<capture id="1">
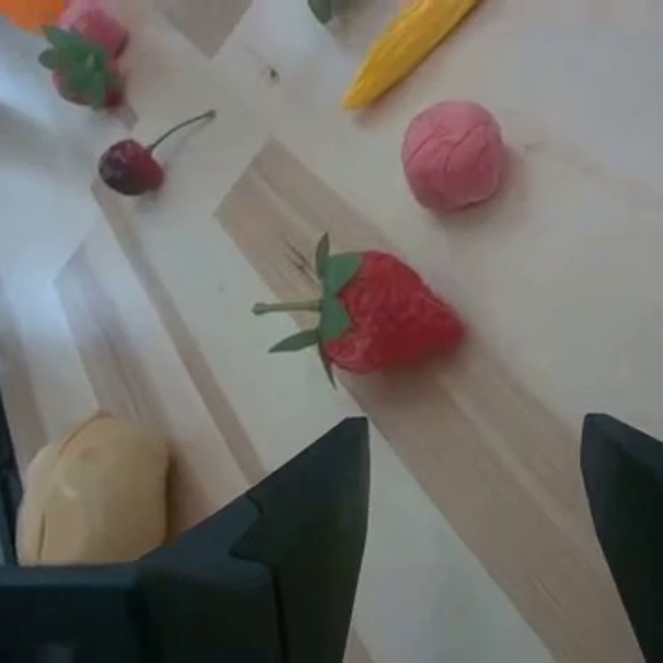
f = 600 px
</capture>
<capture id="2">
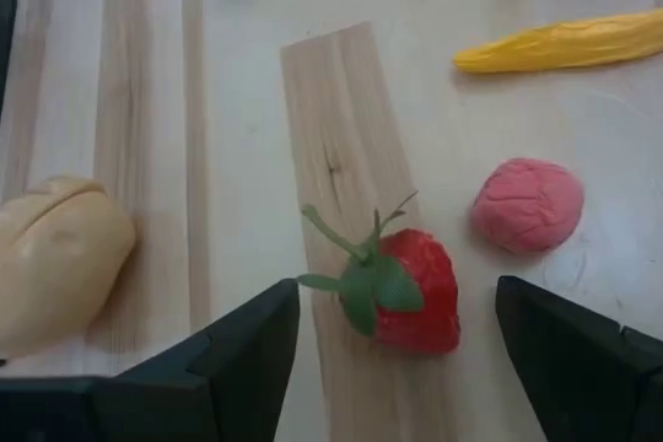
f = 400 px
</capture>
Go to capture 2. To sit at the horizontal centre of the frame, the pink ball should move left.
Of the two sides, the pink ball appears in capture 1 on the right.
